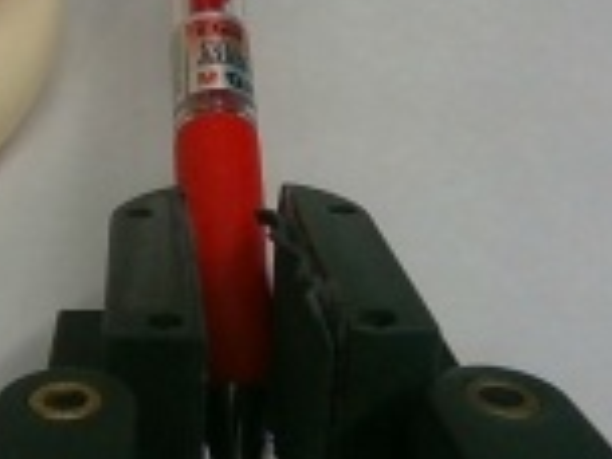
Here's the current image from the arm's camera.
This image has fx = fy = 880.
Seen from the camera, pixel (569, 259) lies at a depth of sixteen centimetres.
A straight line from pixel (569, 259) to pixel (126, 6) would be ten centimetres long.
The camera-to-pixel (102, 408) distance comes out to seven centimetres.
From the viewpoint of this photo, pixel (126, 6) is eighteen centimetres away.
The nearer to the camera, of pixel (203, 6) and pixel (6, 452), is pixel (6, 452).
